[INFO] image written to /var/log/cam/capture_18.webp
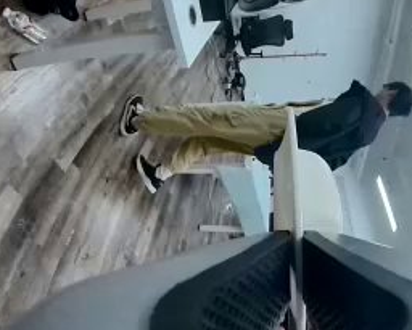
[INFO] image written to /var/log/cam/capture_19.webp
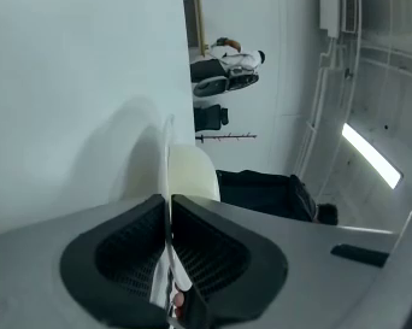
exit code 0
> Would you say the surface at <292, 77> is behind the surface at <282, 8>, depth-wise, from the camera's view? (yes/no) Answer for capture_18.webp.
yes
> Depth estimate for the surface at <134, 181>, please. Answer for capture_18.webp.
1.67 meters
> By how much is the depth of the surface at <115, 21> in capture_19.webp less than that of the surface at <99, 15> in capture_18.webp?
0.99 meters
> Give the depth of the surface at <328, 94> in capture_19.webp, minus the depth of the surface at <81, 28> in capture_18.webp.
1.65 meters
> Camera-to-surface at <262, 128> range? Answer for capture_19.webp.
3.64 meters
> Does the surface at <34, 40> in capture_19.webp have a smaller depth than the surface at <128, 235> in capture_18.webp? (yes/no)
yes
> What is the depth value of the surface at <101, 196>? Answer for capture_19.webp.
0.11 meters
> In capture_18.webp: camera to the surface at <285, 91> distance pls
4.11 meters
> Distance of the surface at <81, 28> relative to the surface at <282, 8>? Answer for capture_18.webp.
3.11 meters
